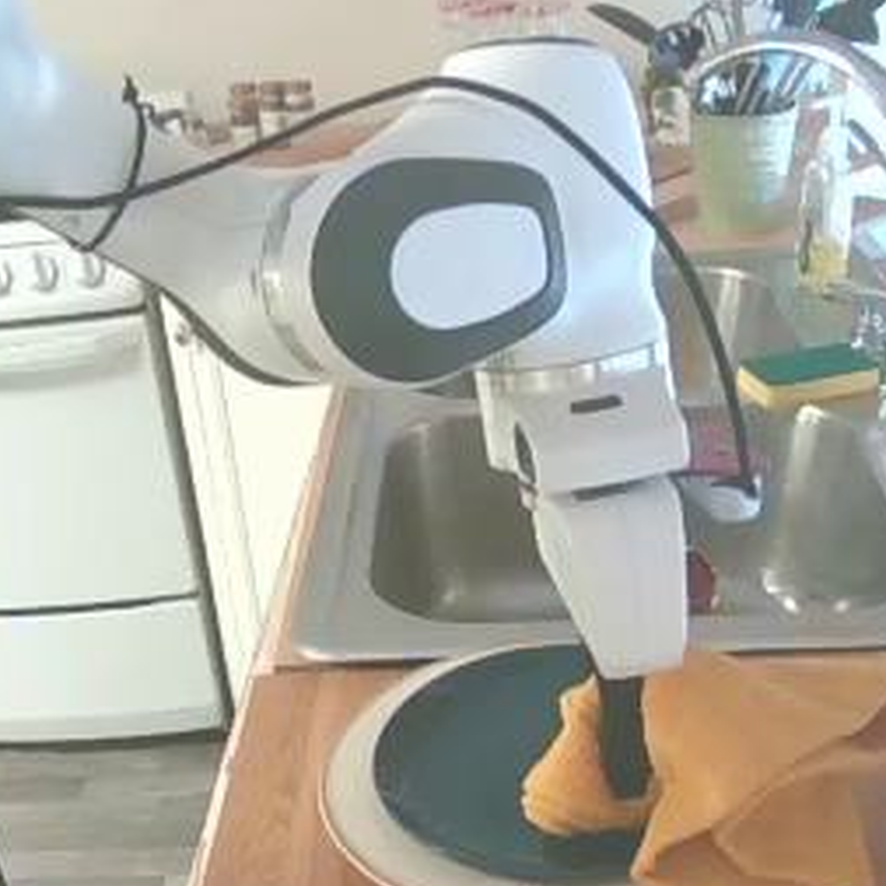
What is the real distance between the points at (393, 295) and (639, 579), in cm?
15.0
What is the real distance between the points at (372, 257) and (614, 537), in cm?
14.7
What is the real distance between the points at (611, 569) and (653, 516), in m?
0.027
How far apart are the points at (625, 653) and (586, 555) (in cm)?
4.4
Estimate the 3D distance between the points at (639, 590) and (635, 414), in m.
0.073
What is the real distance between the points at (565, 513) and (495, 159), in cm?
14.2
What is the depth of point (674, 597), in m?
0.558
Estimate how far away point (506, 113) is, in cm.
54.6
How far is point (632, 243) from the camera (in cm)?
57.4
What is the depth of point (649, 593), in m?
0.558
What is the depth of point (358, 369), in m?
0.542
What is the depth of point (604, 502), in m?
0.560
